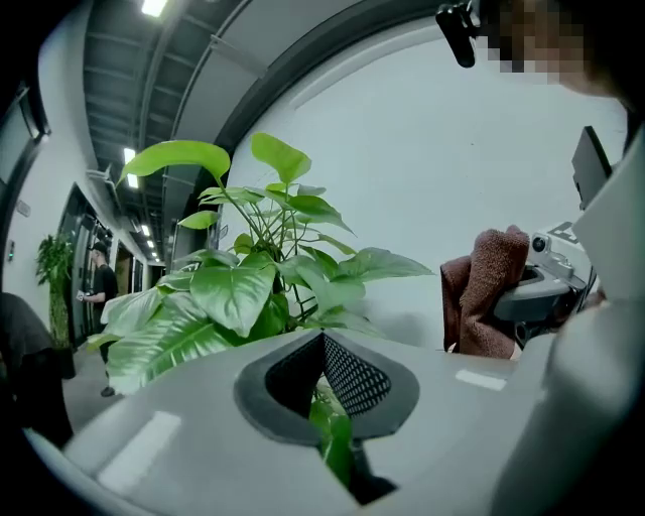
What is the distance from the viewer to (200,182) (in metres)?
2.245

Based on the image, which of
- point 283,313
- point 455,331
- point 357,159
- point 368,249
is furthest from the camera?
point 357,159

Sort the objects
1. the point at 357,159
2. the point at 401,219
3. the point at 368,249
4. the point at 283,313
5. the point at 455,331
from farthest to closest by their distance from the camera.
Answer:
the point at 357,159, the point at 401,219, the point at 368,249, the point at 283,313, the point at 455,331

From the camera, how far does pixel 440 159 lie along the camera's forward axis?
1.296 feet

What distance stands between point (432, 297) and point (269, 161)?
0.534m

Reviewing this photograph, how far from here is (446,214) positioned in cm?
38.7

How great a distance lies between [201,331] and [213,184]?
3.326m

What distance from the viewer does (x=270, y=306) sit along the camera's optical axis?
0.255 metres

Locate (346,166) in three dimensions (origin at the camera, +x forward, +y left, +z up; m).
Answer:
(0.631, -0.108, 0.403)

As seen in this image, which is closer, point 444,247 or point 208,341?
point 208,341

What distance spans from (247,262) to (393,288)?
0.446m

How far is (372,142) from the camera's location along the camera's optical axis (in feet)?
1.836

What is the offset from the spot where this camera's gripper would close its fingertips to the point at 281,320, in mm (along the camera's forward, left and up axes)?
(135, 78, -59)

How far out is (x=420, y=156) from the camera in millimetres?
438

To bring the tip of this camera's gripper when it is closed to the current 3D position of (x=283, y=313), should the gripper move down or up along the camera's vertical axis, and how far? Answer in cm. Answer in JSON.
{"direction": "down", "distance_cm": 5.0}

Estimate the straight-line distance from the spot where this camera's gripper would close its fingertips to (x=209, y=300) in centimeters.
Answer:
11.8

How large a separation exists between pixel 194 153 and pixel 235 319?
0.684 ft

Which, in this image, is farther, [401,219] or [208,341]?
[401,219]

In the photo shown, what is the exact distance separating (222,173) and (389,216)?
0.497 m

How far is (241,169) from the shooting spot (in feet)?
4.885

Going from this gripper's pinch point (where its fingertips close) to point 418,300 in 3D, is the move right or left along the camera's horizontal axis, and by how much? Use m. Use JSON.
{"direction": "right", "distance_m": 0.292}

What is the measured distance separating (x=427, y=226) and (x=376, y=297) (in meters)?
0.292

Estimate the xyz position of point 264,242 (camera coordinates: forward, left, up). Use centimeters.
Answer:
(32.1, 12.7, 2.8)

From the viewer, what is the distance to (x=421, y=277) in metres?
0.421

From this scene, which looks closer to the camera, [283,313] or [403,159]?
[283,313]

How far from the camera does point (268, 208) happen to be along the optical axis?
3.210ft

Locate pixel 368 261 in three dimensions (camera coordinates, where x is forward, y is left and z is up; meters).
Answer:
(0.319, -0.099, -0.013)
